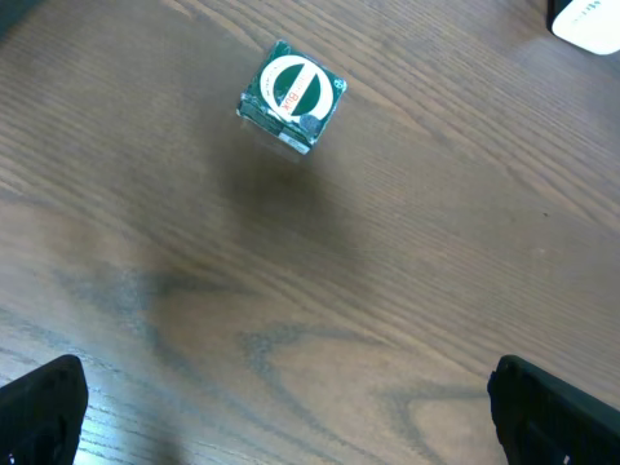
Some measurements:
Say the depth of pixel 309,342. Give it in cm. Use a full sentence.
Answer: The estimated depth of pixel 309,342 from the camera is 29.0 centimeters.
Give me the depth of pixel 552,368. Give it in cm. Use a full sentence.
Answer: From the lens, pixel 552,368 is about 35.8 centimeters away.
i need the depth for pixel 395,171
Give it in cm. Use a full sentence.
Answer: Along the camera's viewing axis, pixel 395,171 is 35.1 centimeters out.
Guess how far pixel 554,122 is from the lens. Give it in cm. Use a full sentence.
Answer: The range from the camera to pixel 554,122 is 43.5 centimeters.
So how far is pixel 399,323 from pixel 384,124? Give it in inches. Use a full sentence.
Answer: Pixel 399,323 and pixel 384,124 are 6.5 inches apart.
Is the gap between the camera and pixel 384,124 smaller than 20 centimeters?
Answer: no
